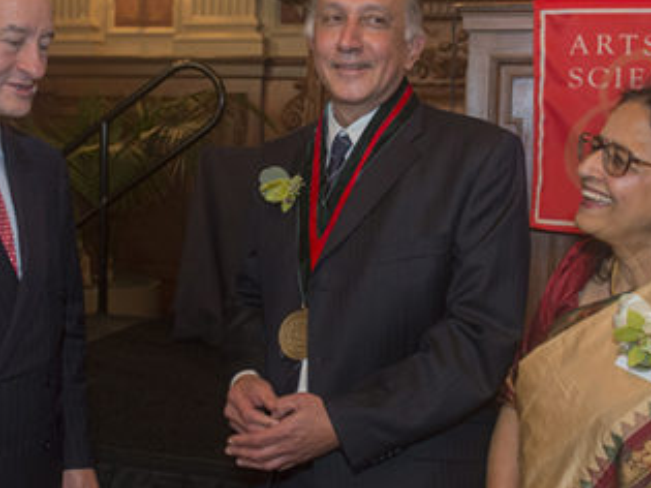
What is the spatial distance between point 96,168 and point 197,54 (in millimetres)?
1834

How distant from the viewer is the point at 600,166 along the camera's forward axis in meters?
2.00

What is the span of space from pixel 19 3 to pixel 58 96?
5.40m

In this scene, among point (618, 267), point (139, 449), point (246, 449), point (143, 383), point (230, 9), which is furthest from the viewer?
point (230, 9)

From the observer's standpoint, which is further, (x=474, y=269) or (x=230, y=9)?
(x=230, y=9)

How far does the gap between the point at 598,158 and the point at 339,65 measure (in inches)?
22.8

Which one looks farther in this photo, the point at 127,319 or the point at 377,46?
the point at 127,319

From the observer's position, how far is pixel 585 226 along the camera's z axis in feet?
6.51

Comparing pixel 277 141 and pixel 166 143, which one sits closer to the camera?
pixel 277 141

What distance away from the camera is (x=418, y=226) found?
1.76m

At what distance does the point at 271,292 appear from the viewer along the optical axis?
1895 millimetres

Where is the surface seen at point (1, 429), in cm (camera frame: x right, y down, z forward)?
(-59, 33, 171)

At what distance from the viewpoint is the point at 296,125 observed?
6.44 meters

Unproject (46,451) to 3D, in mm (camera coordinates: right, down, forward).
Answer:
(-538, 400, 1834)

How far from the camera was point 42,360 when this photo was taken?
1797mm

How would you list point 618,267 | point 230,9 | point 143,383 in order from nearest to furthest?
point 618,267
point 143,383
point 230,9

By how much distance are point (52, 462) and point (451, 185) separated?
0.94 metres

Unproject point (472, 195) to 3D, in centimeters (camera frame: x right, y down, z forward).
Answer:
(27, -9, 177)

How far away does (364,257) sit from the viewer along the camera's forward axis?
1.76 m

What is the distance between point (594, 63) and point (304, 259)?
5.30 ft

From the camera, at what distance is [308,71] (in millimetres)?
5982

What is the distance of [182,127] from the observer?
17.8 feet

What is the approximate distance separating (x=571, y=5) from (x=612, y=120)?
3.81 ft
